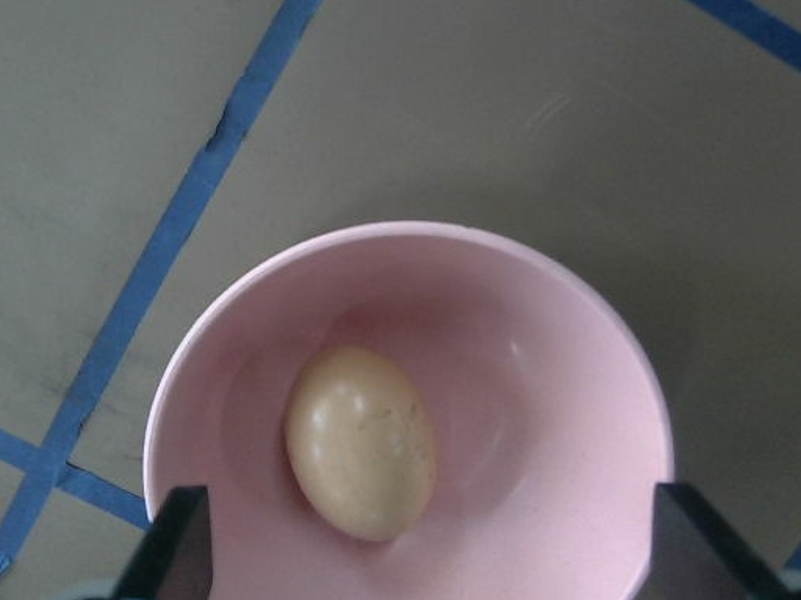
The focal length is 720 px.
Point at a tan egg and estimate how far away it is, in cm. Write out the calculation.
Pixel: (360, 441)
Edge pixels: (321, 352), (399, 532)
Size in the image = √((399 − 321)² + (532 − 352)²) = 196 px
Actual size ≈ 5.9 cm
Depth = focal length × actual size / size in the image = 720 × 5.9 / 196 = 21.7 cm
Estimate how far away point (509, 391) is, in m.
0.226
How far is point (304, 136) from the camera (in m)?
0.224
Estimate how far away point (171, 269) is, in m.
0.230
